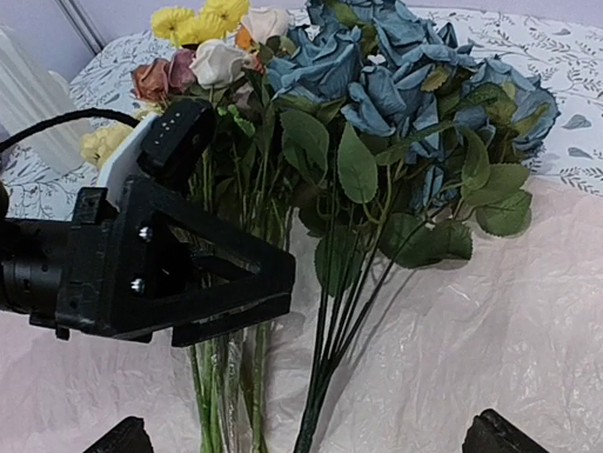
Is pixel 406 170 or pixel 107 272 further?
pixel 406 170

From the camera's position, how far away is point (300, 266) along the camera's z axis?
0.942 feet

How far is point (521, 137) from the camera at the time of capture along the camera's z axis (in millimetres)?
247

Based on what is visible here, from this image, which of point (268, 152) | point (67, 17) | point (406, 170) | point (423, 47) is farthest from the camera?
point (67, 17)

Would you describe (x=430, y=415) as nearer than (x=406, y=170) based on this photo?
Yes

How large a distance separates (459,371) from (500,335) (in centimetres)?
3.5

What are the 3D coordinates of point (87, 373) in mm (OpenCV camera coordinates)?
(-176, 120, 281)

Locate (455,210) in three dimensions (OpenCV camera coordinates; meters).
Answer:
(0.111, -0.012, 0.274)

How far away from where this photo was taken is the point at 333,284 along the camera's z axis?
257mm

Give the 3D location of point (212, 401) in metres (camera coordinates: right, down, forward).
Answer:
(-0.059, 0.115, 0.241)

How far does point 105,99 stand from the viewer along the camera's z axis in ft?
1.85

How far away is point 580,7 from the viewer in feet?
1.15

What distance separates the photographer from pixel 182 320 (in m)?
0.15

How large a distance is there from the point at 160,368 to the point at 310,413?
12.3 centimetres

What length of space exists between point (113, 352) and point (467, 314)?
266mm

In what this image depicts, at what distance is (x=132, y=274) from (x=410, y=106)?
7.34 inches

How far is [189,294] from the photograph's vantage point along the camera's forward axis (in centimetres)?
15.2

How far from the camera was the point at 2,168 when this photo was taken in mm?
569

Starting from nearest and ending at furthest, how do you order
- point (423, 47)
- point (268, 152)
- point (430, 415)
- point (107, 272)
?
point (107, 272) < point (430, 415) < point (423, 47) < point (268, 152)

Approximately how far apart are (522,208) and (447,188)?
0.05 metres

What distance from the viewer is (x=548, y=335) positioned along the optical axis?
0.21 metres

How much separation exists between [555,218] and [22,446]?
481 mm

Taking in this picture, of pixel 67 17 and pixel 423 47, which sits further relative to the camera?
pixel 67 17
